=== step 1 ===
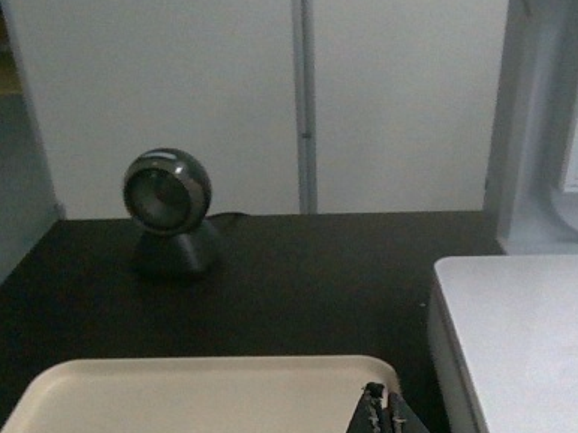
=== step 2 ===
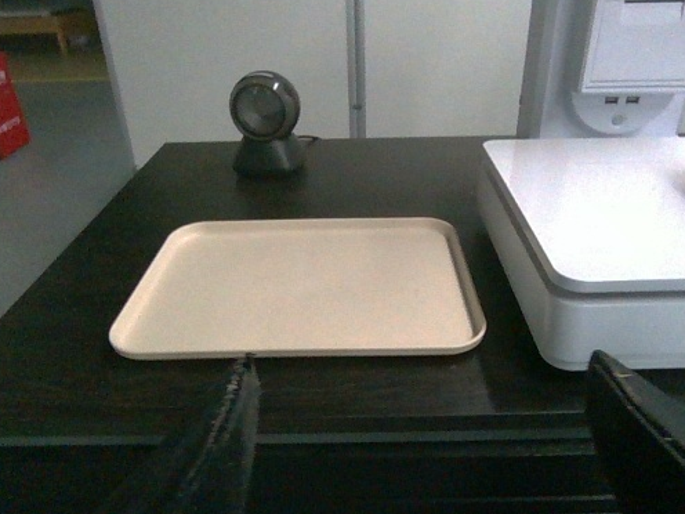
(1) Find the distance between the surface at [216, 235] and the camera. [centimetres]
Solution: 60.7 centimeters
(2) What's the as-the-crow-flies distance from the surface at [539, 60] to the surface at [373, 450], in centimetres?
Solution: 49.4 centimeters
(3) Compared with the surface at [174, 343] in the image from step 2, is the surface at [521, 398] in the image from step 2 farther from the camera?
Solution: no
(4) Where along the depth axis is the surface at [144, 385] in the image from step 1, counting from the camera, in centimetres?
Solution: 49.5 centimeters
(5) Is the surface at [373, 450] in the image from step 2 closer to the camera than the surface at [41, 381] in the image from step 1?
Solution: yes
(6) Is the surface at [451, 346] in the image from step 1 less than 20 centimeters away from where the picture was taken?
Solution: no
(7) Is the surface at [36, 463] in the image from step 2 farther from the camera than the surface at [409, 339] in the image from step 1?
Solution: no
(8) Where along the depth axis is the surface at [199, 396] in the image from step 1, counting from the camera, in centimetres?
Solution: 47.9 centimeters
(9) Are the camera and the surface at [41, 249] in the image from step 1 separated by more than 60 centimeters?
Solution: yes
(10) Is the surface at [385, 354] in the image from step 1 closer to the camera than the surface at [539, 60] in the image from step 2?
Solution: yes
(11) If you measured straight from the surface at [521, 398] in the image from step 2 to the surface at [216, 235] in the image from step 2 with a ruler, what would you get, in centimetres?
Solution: 36.5 centimeters
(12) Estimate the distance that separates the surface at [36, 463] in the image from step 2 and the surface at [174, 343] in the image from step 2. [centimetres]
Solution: 12.3 centimeters
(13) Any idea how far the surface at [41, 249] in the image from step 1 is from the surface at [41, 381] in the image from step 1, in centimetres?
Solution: 27.1 centimeters
